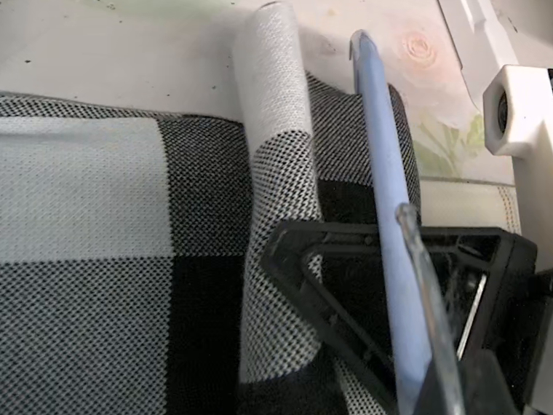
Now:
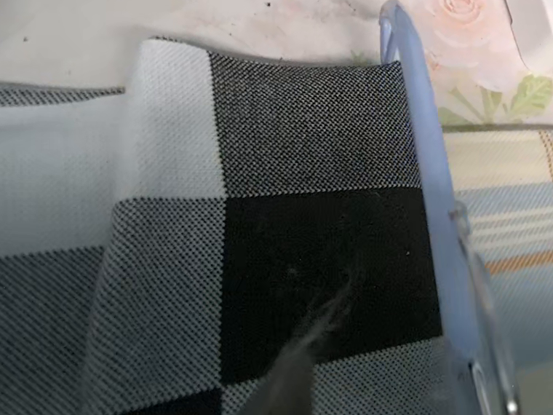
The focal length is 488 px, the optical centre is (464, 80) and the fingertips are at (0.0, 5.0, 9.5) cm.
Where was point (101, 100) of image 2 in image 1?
[127, 123]
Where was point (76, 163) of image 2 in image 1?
[93, 173]
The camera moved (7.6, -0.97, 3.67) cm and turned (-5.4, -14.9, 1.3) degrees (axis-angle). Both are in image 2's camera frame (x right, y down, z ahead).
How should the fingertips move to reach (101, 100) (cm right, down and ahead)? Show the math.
Same point in image 1: (127, 123)
Lens distortion: small
Corrected for the turn = (127, 123) rotated by (5.4, 14.9, -1.3) degrees = (290, 79)
Parallax in x = 290 - 101 = 189 px
Pixels from centre = 290 - 464 = -174 px
Depth = (focal length × move right - pixels from centre × move ahead) / parallax = (488 × 7.6 - (-174) × 3.67) / 189 = (3708.8 - (-638.58)) / 189 = 4347.38 / 189 = 23.0 cm
Right of the camera = (x - centre x) × depth / focal length = (101 - 464) × 23.0 / 488 = -17.1 cm
Down from the camera = (y - centre y) × depth / focal length = (100 - 80) × 23.0 / 488 = 0.9 cm
From the fingertips = (right, down, depth) - fingertips = (-17.1, 0.9, 23.0) - (0.0, 5.0, 9.5) = (-17.1, -4.1, 13.5) cm
Between the fingers? no
